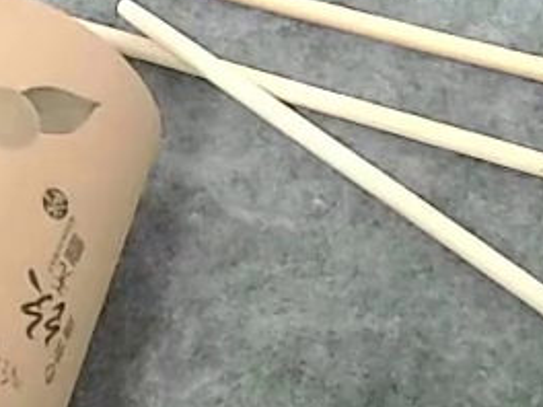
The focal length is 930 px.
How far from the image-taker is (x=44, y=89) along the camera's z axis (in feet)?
0.580

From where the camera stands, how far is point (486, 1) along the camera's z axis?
0.244 meters

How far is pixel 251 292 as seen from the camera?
0.685ft

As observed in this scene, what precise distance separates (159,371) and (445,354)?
62mm

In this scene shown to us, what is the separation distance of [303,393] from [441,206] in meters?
0.056

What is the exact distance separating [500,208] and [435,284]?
0.083 feet

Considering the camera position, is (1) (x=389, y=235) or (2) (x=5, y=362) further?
(1) (x=389, y=235)

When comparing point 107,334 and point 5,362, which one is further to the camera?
point 107,334

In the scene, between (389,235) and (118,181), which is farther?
(389,235)

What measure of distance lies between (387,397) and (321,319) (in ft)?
0.075

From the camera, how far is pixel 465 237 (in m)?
0.208

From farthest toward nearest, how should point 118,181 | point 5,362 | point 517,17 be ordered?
point 517,17, point 118,181, point 5,362

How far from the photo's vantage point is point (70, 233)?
0.559ft

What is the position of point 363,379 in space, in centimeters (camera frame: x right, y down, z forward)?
(2.0, 3.8, 19.7)

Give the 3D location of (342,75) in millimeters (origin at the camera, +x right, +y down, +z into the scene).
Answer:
(18, -32, 237)

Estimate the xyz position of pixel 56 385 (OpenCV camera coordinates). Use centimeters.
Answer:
(-3.7, 3.2, 16.3)

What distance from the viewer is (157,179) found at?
22.6 cm

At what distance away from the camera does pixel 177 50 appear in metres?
0.235

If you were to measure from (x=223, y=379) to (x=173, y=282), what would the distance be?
26 millimetres

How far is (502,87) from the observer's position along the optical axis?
0.231m

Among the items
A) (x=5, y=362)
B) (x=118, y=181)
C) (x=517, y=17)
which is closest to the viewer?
(x=5, y=362)

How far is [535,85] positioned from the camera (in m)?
0.231

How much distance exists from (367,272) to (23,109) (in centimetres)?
8.1
